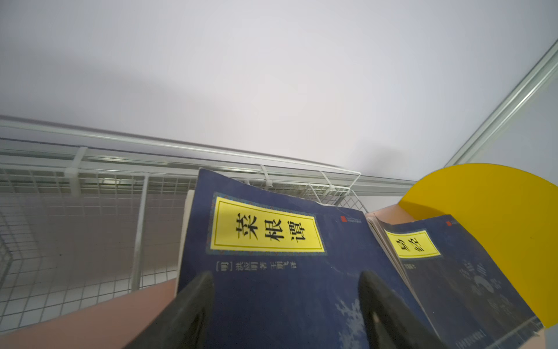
- Should the TCP slide left or right to align with the yellow title label at (248, 227)?
1) right 2) left
- 2
- Quick check: fingertips to the yellow title label at (248, 227), along the approach axis, how far?
1) 5.2 cm 2) 2.6 cm 3) 10.3 cm 4) 20.2 cm
- 1
